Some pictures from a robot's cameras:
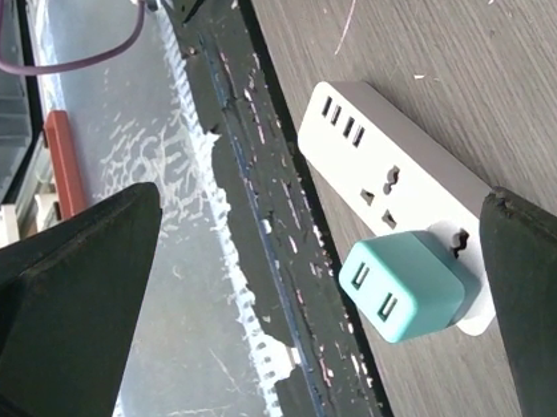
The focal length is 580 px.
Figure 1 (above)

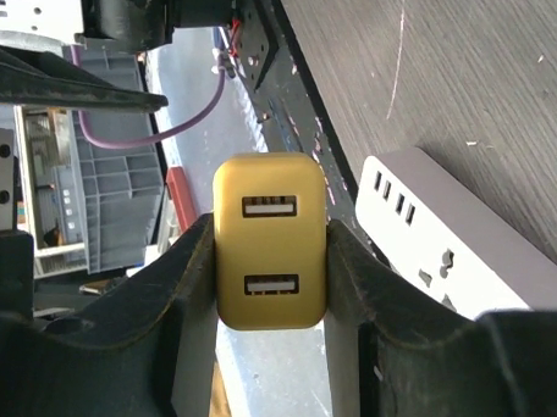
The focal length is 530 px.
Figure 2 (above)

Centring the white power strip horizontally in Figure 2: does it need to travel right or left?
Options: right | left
left
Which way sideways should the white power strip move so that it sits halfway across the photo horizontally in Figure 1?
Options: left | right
left
